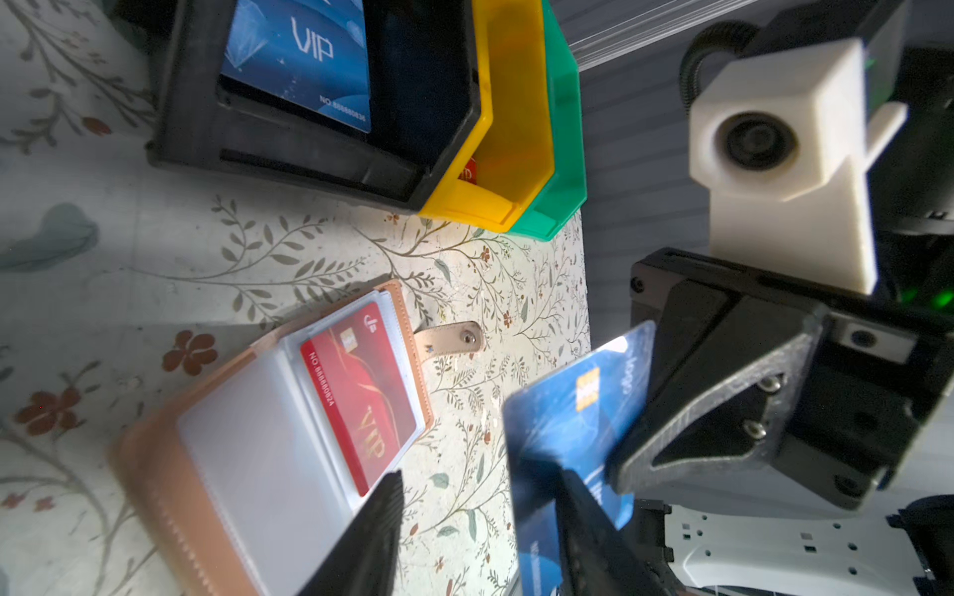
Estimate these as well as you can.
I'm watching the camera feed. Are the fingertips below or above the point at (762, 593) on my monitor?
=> above
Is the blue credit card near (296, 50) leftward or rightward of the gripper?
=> left
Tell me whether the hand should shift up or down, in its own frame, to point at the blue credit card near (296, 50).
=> up
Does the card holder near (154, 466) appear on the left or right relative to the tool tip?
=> left
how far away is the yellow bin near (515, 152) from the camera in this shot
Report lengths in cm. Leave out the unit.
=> 27.1
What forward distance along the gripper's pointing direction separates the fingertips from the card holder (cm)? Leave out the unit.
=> 1.7
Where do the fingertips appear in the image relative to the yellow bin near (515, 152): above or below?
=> below
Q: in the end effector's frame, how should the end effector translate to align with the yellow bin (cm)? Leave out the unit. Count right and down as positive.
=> [+3.2, -6.4]
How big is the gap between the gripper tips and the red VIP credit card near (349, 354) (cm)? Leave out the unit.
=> 10.8
